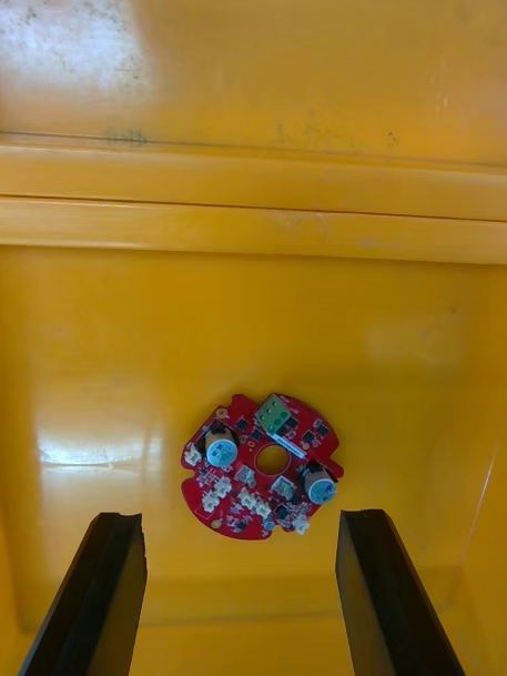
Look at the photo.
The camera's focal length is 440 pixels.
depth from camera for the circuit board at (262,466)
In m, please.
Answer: 0.252 metres from the camera.
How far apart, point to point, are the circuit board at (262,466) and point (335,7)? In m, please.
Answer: About 0.227 metres.
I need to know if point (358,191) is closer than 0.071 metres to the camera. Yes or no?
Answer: no
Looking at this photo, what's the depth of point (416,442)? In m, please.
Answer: Point (416,442) sits about 0.266 metres away.
